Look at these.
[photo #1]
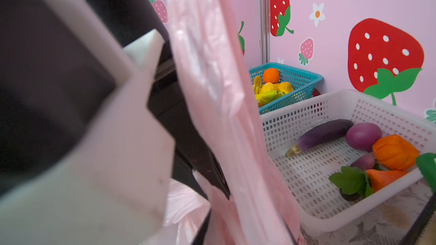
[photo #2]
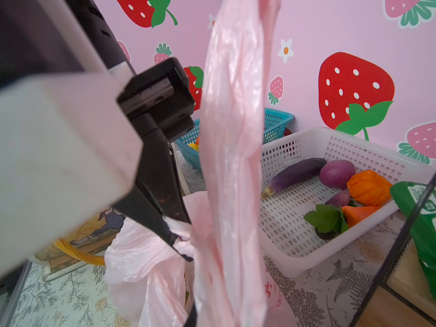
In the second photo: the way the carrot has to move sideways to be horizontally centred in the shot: left.
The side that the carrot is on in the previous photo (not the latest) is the right.
